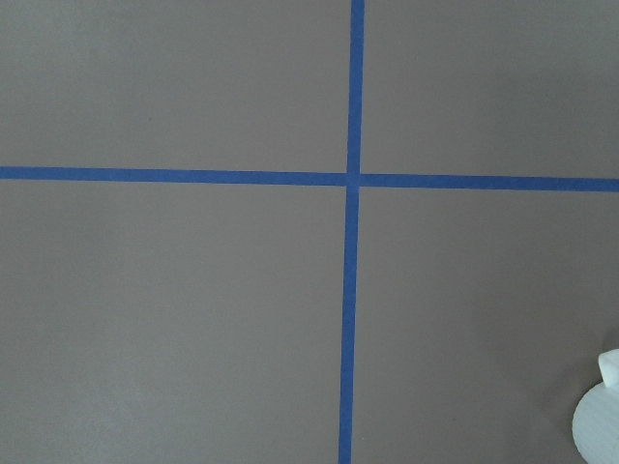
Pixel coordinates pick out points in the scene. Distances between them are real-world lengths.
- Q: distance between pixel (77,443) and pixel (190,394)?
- About 10.3 cm
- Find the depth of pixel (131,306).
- About 35.6 cm
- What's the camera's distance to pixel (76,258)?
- About 35.6 cm
